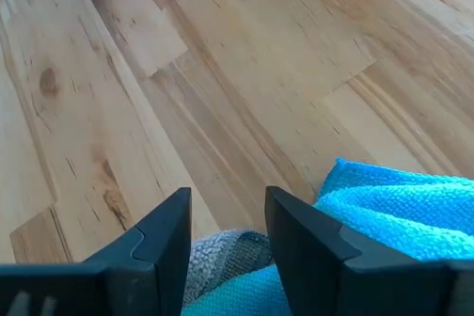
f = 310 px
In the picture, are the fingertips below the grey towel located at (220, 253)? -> no
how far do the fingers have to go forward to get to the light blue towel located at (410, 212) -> 1.0 centimeters
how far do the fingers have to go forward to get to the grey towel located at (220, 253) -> 1.7 centimeters
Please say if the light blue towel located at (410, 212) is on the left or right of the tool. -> right
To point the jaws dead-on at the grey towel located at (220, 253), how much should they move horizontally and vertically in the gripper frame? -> left: 0.3 centimeters and down: 3.8 centimeters
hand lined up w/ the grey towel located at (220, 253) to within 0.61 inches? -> no
